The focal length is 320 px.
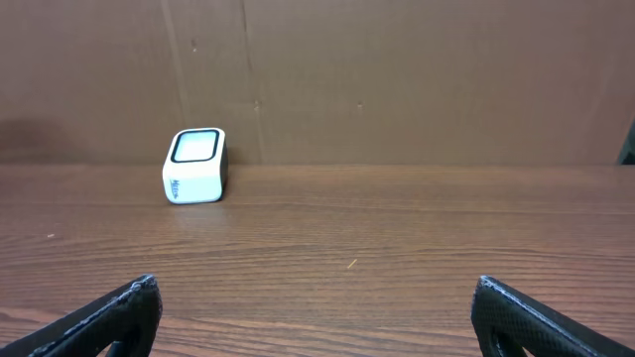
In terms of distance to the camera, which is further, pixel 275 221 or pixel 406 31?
pixel 406 31

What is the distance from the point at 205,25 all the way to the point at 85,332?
594mm

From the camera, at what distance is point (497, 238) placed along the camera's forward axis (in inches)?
16.39

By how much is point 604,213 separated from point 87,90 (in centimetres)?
91.5

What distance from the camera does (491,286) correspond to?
8.6 cm

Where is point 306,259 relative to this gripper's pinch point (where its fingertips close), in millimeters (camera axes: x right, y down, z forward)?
(-10, 65, 297)

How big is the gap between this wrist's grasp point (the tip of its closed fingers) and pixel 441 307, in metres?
0.274

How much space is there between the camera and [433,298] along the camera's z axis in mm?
330

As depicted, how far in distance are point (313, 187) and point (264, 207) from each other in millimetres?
98

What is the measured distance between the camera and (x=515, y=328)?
0.075 m

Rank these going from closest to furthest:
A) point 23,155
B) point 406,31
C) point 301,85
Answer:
point 406,31 < point 301,85 < point 23,155

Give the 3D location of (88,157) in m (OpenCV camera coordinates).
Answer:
(-0.499, -0.044, 0.705)

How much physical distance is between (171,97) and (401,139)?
454 millimetres

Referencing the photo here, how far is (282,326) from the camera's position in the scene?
30.5 cm

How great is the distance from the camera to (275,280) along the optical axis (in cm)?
36.2

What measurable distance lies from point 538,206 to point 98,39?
2.627 feet

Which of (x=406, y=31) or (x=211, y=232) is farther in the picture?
(x=406, y=31)

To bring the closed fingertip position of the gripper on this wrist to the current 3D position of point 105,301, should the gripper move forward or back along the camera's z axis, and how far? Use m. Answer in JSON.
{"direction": "back", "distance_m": 0.021}

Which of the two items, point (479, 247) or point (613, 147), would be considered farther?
point (613, 147)

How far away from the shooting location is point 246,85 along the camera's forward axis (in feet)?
1.972

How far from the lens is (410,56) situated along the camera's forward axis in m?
0.552

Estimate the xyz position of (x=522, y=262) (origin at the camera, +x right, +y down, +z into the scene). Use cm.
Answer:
(24.4, 10.0, 37.5)

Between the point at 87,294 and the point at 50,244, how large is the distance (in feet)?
0.474

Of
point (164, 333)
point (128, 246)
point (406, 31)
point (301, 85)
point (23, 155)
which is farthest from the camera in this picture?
point (23, 155)

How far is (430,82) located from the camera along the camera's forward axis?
569 millimetres

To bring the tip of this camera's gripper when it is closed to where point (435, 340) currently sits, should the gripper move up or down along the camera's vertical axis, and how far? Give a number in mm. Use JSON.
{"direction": "down", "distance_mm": 112}

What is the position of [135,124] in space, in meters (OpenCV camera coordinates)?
(-0.368, -0.108, 0.657)
